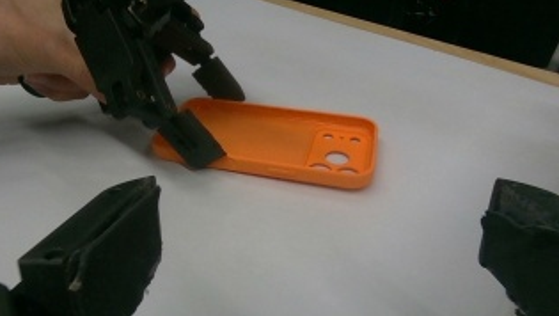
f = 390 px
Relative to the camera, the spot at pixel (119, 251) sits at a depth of 7.1 centimeters.
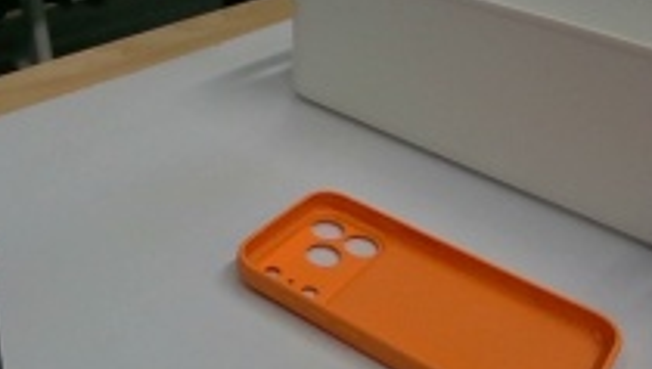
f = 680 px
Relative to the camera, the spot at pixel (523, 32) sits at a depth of 33.8 centimeters.
